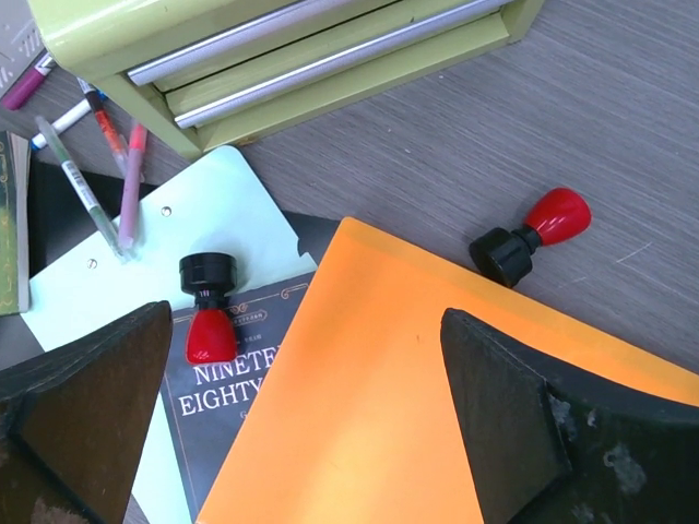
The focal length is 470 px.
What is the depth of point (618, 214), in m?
0.342
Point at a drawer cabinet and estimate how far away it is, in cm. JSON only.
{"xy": [283, 45], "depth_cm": 30.2}
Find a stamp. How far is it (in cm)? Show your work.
Position in the image: (209, 307)
Opposite edges: (206, 252), (213, 362)
Apparent size = sqrt((213 - 206)^2 + (362 - 252)^2) = 110 px
Real size: about 7.5 cm
Distance = focal length * real size / apparent size = 470 * 7.5 / 110 = 32.0 cm
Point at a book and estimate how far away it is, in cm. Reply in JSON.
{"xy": [414, 404], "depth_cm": 31.6}
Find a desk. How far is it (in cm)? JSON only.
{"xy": [675, 142], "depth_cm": 34.2}
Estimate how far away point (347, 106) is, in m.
0.373
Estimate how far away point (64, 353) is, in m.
0.102
